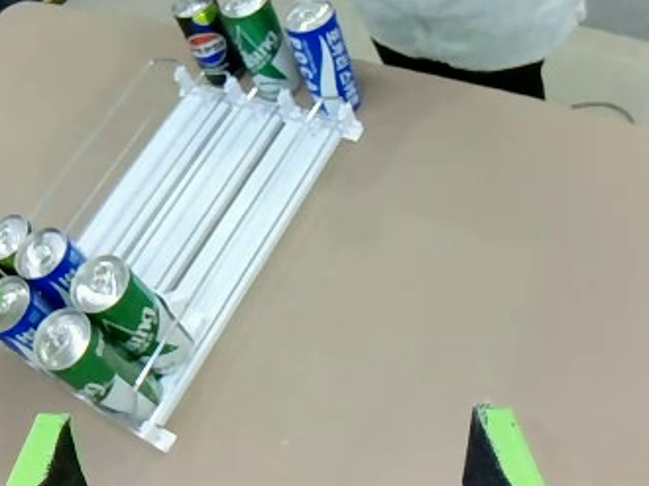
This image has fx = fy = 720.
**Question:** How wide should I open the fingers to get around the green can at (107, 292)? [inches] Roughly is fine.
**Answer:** Roughly 2 in.

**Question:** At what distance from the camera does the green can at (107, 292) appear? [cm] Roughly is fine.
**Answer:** Maybe 54 cm.

